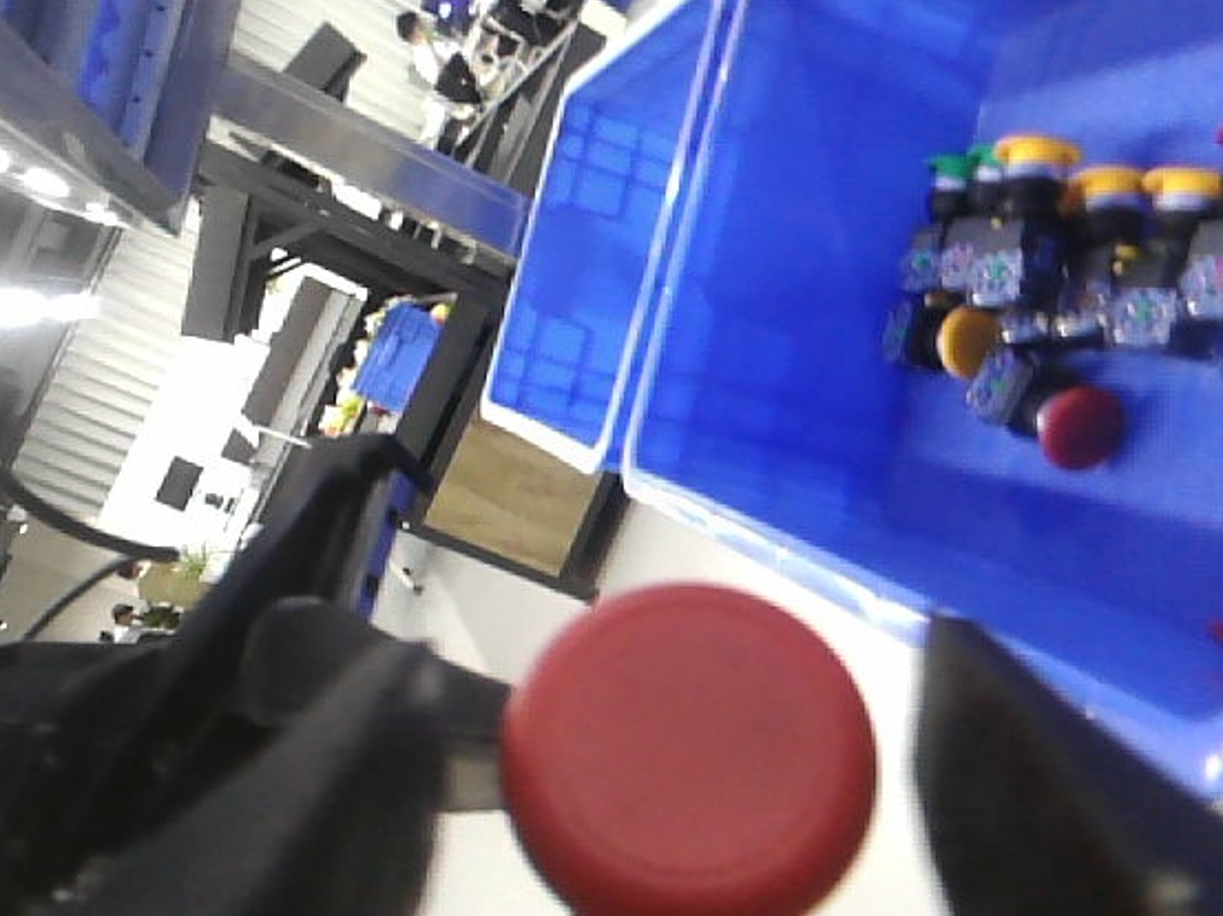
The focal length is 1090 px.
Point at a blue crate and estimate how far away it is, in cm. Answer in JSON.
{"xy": [560, 390], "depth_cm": 104.0}
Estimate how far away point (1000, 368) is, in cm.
52.7
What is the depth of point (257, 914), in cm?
6.9
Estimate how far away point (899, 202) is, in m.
0.631
